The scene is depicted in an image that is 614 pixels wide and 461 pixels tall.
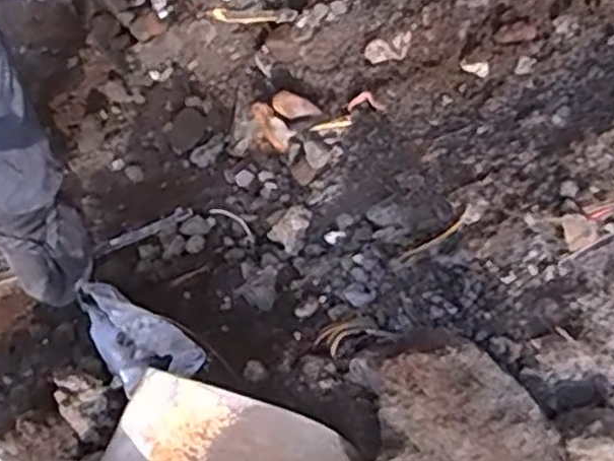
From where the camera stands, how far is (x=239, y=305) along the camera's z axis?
0.81 meters

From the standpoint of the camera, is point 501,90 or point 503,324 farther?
point 501,90

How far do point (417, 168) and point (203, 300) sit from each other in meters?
0.27

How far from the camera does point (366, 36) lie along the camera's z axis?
87.9 cm

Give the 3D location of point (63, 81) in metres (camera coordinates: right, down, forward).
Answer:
(-0.330, -0.201, 1.006)

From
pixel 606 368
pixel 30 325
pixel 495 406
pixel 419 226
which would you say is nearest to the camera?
pixel 495 406

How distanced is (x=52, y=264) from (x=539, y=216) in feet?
1.73

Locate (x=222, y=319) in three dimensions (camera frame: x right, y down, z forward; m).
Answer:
(-0.090, 0.093, 0.809)

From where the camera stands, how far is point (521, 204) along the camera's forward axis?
2.404 ft

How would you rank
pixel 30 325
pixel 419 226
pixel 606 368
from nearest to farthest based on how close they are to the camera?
pixel 606 368, pixel 419 226, pixel 30 325

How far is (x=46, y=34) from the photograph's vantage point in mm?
1028

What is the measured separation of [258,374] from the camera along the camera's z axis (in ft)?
2.37

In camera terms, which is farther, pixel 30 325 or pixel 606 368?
pixel 30 325

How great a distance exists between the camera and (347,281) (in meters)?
0.79

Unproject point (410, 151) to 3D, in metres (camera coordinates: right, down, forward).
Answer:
(0.105, -0.082, 0.817)

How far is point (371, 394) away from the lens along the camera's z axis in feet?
2.38

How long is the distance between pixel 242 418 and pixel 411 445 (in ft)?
0.48

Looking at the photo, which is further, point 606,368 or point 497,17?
point 497,17

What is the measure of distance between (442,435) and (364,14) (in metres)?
0.48

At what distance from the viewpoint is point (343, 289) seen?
78.0 cm

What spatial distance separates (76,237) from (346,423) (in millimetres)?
404

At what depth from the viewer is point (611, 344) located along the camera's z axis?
2.243 feet

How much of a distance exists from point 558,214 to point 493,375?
167 mm
